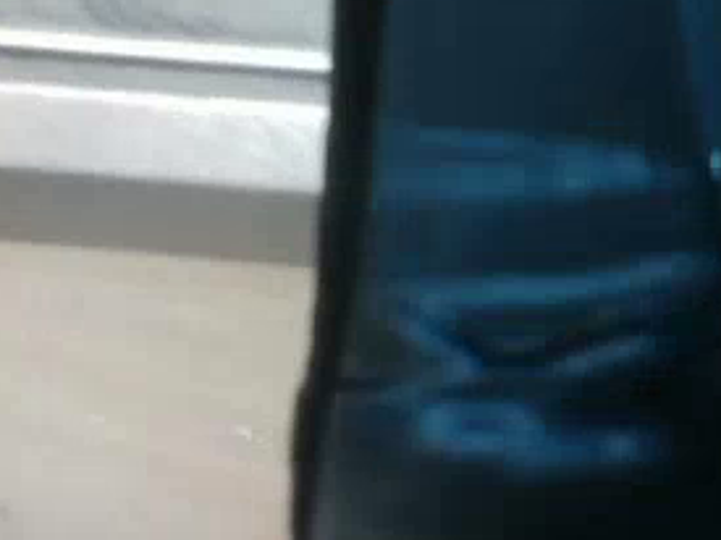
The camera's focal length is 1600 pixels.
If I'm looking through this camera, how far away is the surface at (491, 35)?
The depth is 8.3 cm.

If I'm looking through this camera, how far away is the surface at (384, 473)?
The depth is 7.9 cm.

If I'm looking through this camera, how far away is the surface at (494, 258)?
The depth is 8.2 cm.

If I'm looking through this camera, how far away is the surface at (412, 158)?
The depth is 8.2 cm.

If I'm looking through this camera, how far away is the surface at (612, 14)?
The depth is 8.2 cm.

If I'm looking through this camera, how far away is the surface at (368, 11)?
The depth is 8.5 cm.

